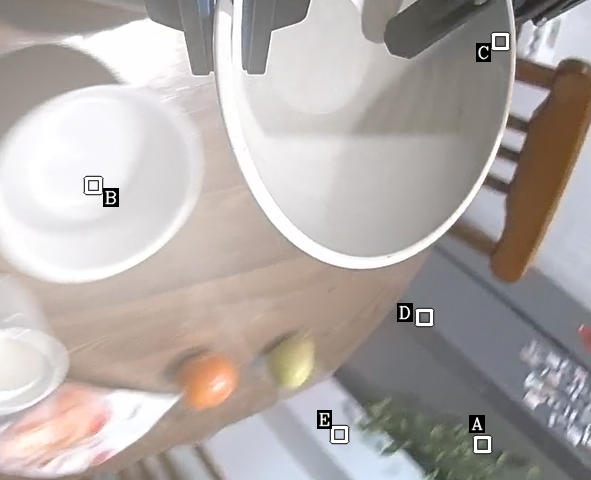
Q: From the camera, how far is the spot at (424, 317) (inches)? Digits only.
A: 52.5
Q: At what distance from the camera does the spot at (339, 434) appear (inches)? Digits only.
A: 55.3
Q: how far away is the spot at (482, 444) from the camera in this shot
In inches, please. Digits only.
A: 46.7
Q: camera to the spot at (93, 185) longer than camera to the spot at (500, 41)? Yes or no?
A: Yes
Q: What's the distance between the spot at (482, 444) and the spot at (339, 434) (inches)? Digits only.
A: 19.1
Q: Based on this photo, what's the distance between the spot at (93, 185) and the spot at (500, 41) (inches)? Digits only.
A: 9.3
